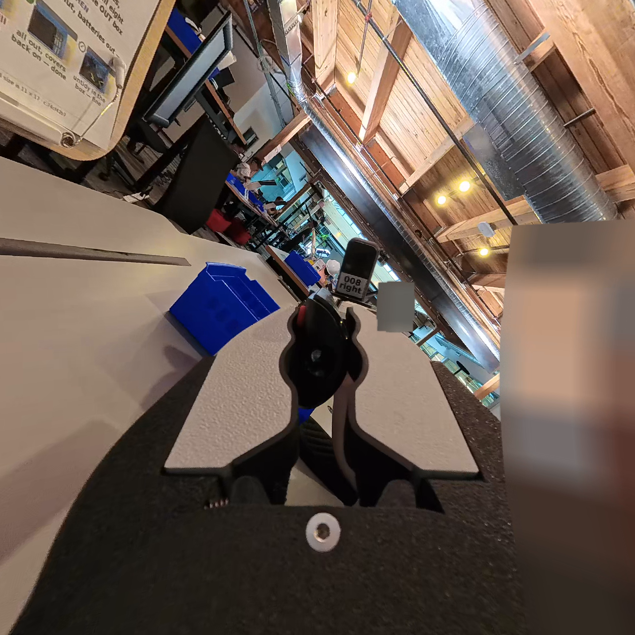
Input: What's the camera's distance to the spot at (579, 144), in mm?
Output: It's 2683 millimeters away.
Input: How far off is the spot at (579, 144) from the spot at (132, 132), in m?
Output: Straight line: 3.945 meters.
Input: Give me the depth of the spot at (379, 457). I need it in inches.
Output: Maybe 2.6 inches.
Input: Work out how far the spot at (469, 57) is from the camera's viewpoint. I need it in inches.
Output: 79.5 inches or so.
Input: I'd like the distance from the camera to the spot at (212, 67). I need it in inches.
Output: About 35.4 inches from the camera.
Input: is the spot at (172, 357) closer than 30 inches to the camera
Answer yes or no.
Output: Yes
